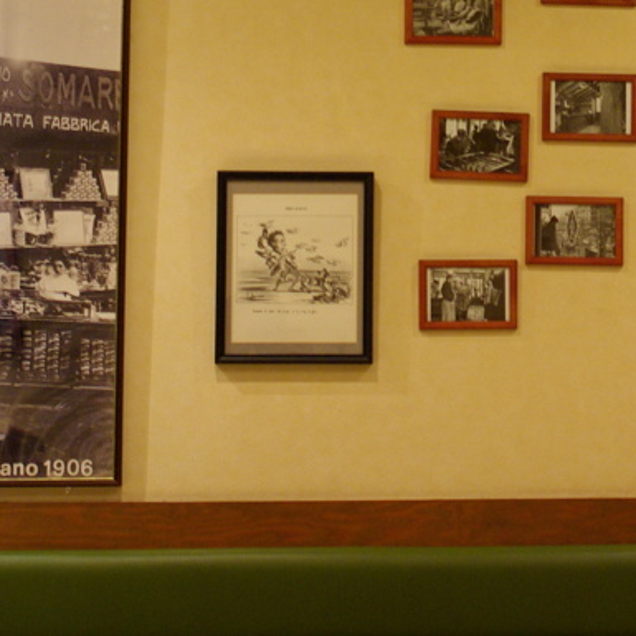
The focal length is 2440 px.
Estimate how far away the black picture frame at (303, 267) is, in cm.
429.1
